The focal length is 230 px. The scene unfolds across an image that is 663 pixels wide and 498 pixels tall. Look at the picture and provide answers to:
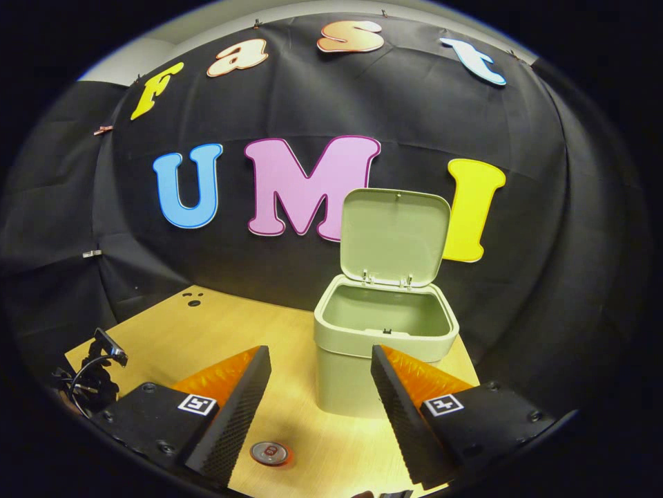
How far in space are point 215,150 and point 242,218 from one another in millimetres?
250

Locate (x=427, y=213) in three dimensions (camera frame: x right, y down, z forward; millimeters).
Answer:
(161, -69, 349)

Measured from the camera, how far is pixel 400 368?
109mm

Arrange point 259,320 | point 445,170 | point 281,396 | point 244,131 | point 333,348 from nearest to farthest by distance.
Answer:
1. point 333,348
2. point 281,396
3. point 445,170
4. point 244,131
5. point 259,320

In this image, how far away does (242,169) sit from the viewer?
54.5cm

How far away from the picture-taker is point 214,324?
23.91 inches

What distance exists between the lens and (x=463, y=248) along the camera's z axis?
1.671 ft

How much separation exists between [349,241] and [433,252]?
0.510ft

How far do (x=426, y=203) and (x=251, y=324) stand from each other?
0.614m

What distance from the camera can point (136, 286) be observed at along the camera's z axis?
2.388 ft

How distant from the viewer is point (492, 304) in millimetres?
553

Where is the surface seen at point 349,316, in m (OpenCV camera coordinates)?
(0.042, 0.168, 0.473)

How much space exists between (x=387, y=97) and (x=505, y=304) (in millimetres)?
758

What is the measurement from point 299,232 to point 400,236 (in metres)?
0.299

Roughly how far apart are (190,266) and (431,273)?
0.834m

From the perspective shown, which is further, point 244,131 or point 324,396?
point 244,131

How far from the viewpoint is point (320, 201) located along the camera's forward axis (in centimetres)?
54.4

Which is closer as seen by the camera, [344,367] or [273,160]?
[344,367]

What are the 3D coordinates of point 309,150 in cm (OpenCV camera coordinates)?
(-5.2, -27.2, 49.5)

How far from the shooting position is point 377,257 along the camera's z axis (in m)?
0.405

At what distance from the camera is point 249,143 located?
0.509 meters

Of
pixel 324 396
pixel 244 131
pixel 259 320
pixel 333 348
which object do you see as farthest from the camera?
pixel 259 320
